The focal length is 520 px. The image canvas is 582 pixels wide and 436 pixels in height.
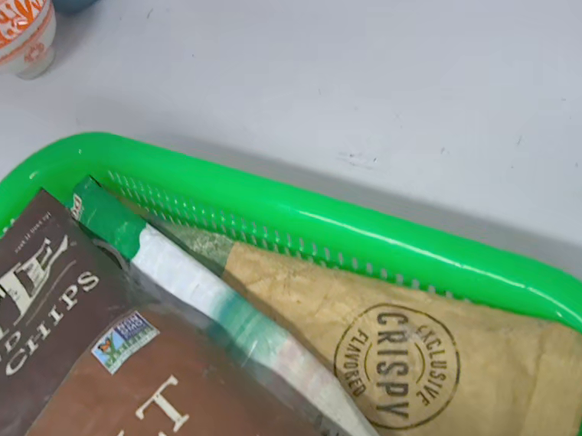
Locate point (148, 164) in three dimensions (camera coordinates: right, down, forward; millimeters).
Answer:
(-84, -29, 293)

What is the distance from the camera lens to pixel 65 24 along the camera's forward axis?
23.54 inches

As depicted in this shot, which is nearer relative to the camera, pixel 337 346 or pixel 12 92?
pixel 337 346

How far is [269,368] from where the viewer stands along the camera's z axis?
209 mm

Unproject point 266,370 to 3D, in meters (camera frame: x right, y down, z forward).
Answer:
(-0.012, 0.059, 0.209)

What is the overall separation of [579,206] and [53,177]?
0.32 meters

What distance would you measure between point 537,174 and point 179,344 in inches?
9.65

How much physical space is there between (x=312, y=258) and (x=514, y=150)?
16.8cm

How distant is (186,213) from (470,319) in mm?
160

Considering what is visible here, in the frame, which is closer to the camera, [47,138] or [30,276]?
[30,276]

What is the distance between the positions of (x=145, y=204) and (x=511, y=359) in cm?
21.9

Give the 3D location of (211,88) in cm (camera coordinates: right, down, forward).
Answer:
(-7.4, -10.7, 46.0)

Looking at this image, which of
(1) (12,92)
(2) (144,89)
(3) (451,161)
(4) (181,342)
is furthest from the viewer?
(1) (12,92)

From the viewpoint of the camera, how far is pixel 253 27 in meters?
0.49

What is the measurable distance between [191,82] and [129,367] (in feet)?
1.08

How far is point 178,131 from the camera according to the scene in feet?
1.44

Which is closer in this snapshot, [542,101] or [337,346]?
[337,346]

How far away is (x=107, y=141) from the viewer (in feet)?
1.02

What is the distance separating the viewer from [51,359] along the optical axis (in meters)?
0.20

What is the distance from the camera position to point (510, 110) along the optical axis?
1.220 feet

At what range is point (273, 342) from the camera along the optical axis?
214 millimetres

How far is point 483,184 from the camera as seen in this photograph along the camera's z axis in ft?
1.13

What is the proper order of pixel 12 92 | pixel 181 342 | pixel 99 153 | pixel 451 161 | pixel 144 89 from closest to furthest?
pixel 181 342 < pixel 99 153 < pixel 451 161 < pixel 144 89 < pixel 12 92
